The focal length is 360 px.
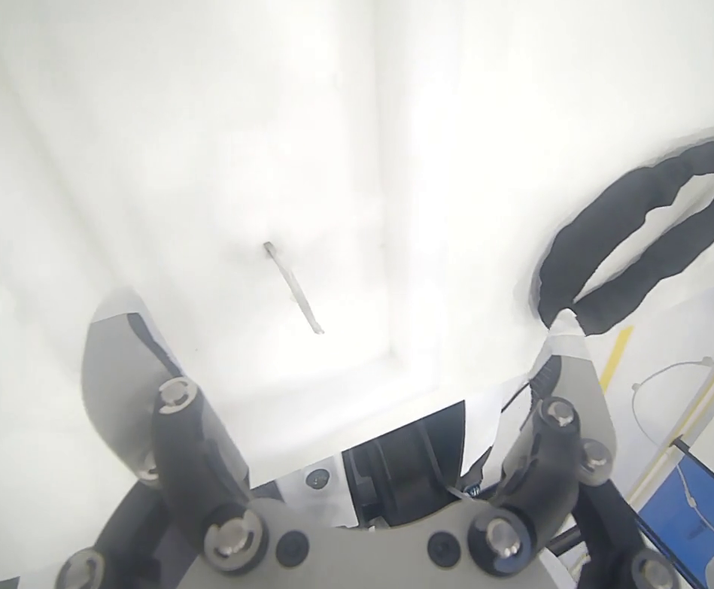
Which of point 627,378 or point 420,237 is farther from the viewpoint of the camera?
point 627,378

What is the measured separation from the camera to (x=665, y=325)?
1825 millimetres

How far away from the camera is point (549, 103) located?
0.196m

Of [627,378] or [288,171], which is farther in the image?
[627,378]

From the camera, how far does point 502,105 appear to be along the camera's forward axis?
0.187 m

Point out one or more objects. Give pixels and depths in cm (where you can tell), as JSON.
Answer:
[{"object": "thin metal key", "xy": [295, 287], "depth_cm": 18.1}, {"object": "white foam tray", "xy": [133, 129], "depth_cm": 13.2}, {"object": "chain", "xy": [647, 238]}]

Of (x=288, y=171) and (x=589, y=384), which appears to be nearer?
(x=589, y=384)

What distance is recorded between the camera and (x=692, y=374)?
2.420 meters

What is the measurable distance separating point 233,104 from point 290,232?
0.057 metres

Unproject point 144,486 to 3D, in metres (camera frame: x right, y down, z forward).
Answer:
(-0.051, 0.046, 0.085)

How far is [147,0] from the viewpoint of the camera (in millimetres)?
114

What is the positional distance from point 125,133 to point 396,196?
0.380 ft

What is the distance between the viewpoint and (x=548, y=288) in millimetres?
267

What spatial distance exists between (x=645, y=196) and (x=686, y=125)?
0.068 meters

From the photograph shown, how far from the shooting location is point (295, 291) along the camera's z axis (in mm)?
181

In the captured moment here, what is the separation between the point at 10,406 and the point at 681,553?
475.9 centimetres

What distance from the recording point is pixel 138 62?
0.122 m

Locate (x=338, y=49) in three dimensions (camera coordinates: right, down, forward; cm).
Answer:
(-0.7, -9.5, 13.8)
